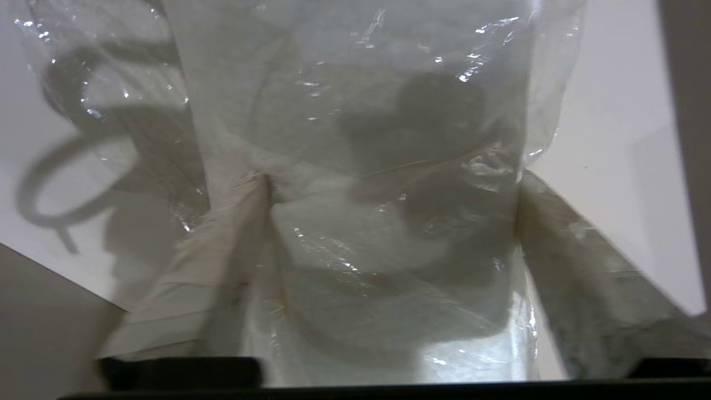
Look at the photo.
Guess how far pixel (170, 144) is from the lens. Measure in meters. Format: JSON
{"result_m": 0.249}
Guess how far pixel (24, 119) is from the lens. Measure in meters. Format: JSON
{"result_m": 0.263}
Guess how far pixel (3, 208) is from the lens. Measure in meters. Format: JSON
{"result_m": 0.296}
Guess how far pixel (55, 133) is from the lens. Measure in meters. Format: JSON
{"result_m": 0.274}
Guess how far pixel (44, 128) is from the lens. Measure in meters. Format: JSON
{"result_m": 0.271}
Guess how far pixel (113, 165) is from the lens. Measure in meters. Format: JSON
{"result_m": 0.283}
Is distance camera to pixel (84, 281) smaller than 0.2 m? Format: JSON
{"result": false}
